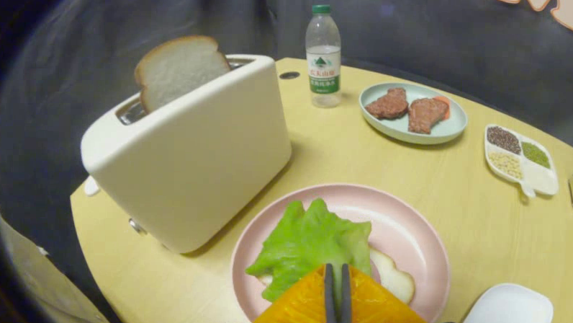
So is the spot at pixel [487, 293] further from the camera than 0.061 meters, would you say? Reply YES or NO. YES
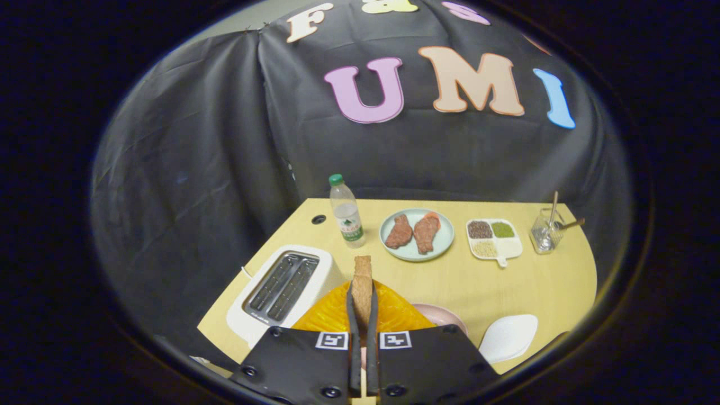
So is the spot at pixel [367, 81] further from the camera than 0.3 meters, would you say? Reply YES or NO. YES
